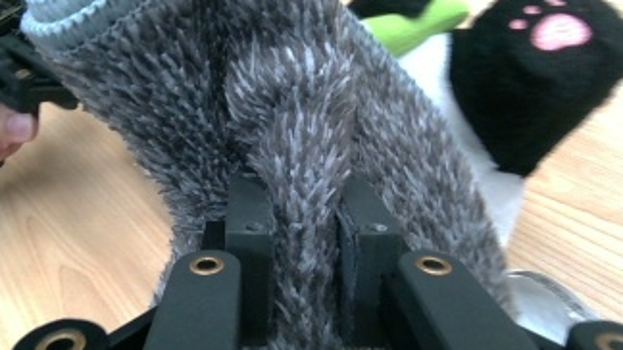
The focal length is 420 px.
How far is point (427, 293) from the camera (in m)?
0.063
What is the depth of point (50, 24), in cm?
8.1
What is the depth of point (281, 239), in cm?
8.4
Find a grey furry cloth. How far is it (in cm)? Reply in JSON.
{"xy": [206, 45], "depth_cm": 8.9}
